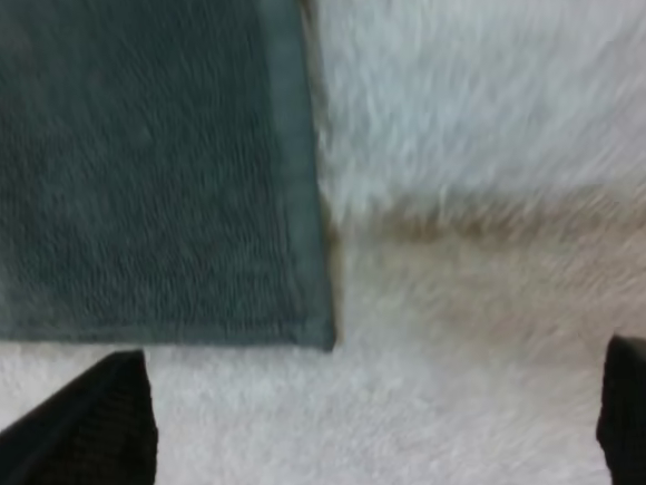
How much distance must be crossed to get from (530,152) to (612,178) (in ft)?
0.066

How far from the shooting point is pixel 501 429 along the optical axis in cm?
18.8

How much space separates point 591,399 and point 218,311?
110 millimetres

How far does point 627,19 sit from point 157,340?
0.537ft

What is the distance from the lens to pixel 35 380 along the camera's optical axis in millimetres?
250

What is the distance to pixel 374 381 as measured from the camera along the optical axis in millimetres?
199

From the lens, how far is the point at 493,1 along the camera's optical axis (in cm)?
16.9

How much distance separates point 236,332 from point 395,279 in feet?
0.177

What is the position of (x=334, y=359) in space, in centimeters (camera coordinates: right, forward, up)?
(0.3, 20.2, -3.5)

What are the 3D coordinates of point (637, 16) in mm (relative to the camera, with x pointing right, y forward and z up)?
(73, 157, 52)

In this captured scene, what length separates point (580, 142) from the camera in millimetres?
166

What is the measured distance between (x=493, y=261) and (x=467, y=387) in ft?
0.122

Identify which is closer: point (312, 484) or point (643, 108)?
point (643, 108)

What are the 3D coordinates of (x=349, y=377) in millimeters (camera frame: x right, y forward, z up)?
(8, 202, -40)

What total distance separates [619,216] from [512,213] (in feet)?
0.083

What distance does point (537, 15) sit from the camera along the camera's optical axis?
0.542 ft

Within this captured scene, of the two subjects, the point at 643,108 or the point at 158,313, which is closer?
the point at 643,108

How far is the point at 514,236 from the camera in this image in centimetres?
17.6

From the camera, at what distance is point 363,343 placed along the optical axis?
0.197 meters

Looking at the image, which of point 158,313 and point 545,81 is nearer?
point 545,81

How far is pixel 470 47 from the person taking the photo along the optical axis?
0.566 feet
